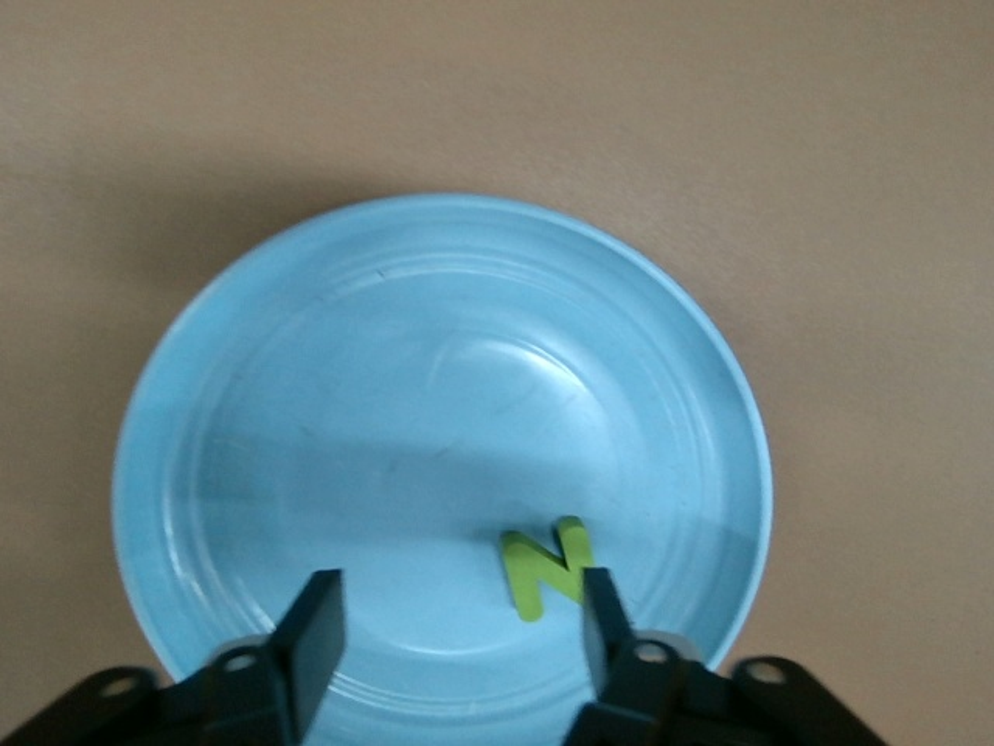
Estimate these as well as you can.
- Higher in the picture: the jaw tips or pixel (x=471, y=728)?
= the jaw tips
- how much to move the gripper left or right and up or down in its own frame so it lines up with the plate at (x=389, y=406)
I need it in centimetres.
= left: 2.5 and up: 4.6
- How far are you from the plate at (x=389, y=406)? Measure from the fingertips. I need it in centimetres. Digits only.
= 6.3
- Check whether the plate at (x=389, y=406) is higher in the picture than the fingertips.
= yes
